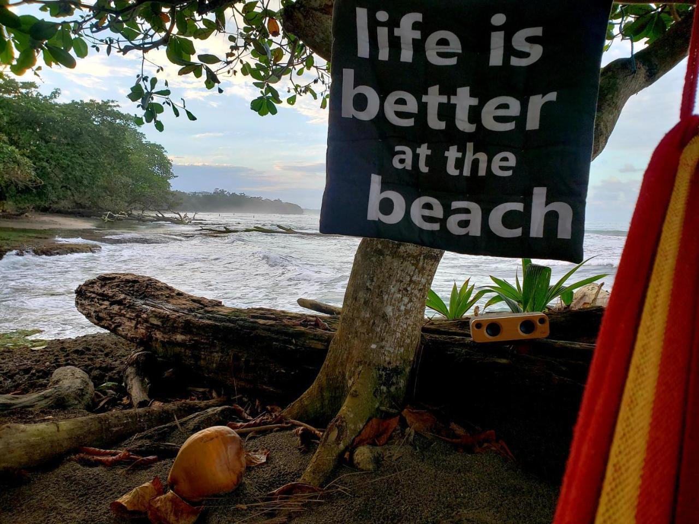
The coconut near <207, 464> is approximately 0.20 m in width.
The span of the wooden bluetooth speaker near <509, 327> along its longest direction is 0.27 m.
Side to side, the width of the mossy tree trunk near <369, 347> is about 0.29 m.
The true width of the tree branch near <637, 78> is 0.16 m.
